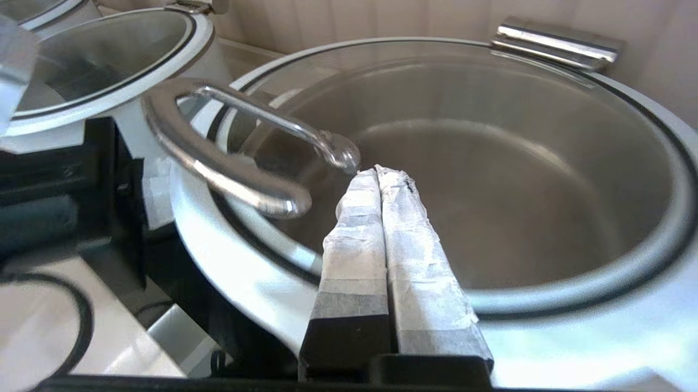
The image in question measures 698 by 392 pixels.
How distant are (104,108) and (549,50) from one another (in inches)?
18.04

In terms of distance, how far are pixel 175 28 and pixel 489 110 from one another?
472 millimetres

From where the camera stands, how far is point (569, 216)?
25.6cm

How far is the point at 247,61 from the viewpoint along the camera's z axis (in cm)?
63.1

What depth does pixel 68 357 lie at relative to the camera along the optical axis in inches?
12.26

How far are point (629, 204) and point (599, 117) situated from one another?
6.8 centimetres

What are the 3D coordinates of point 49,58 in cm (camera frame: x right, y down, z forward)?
(-47.2, -21.9, 54.3)

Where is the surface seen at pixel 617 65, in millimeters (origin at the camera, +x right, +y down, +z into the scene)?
(244, -122, 319)

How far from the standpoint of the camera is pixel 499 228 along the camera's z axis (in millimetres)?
279

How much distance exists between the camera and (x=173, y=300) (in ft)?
1.10

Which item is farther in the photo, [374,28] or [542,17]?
[374,28]

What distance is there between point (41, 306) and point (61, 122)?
193mm

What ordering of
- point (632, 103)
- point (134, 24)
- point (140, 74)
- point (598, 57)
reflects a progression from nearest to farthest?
point (632, 103) < point (598, 57) < point (140, 74) < point (134, 24)

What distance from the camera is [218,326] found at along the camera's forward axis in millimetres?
312

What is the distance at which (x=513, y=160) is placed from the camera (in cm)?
29.7

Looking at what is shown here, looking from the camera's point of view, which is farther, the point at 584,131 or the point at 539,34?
the point at 539,34

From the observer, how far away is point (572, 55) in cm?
31.0
